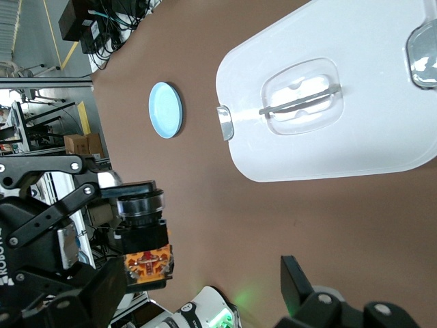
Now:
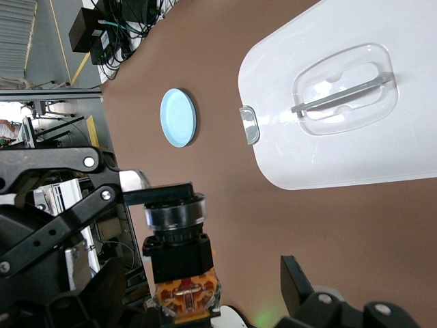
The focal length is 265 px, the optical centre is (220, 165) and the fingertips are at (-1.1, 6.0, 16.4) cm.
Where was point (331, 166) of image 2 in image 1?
[292, 162]
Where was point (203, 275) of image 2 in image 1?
[159, 249]
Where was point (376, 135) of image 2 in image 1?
[327, 137]
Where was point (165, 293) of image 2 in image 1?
[131, 262]
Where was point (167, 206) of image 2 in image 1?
[134, 198]
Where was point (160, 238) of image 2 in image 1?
[128, 222]
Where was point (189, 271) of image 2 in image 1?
[149, 246]
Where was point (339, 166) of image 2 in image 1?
[299, 162]
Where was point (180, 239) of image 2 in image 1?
[142, 223]
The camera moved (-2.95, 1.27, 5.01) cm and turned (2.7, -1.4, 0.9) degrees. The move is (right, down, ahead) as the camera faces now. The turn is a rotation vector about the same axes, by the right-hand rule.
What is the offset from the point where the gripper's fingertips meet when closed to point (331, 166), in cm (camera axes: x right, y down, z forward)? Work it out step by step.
Same point in image 1: (292, 162)
Lens distortion: small
With the camera's turn undone = (292, 162) rotated by (-2.7, 1.4, -0.9) degrees = (299, 173)
Disparity in x = 299 - 331 = -32 px
Pixels from centre = 299 - 220 = 79 px
Depth = (focal length * move right - pixels from centre * move ahead) / disparity = (265 * (-2.95) - 79 * 5.01) / (-32) = (-781.75 - 395.79) / (-32) = -1177.54 / (-32) = 36.8 cm
Right of the camera: about 15.6 cm
Down from the camera: about 0.2 cm
Offset = (right, down, depth) - fingertips = (15.6, 0.2, 36.8) - (-1.1, 6.0, 16.4) = (16.7, -5.8, 20.4) cm
Between the fingers? no
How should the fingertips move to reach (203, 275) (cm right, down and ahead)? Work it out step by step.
Same point in image 1: (159, 249)
Lens distortion: small
With the camera's turn undone = (159, 249) rotated by (-2.7, 1.4, -0.9) degrees = (166, 263)
Disparity in x = 166 - 203 = -37 px
Pixels from centre = 166 - 220 = -54 px
Depth = (focal length * move right - pixels from centre * move ahead) / disparity = (265 * (-2.95) - (-54) * 5.01) / (-37) = (-781.75 - (-270.54)) / (-37) = -511.21 / (-37) = 13.8 cm
Right of the camera = (x - centre x) * depth / focal length = (203 - 220) * 13.8 / 265 = -0.9 cm
Down from the camera = (y - centre y) * depth / focal length = (275 - 165) * 13.8 / 265 = 5.7 cm
Offset = (right, down, depth) - fingertips = (-0.9, 5.7, 13.8) - (-1.1, 6.0, 16.4) = (0.2, -0.3, -2.6) cm
Between the fingers? maybe
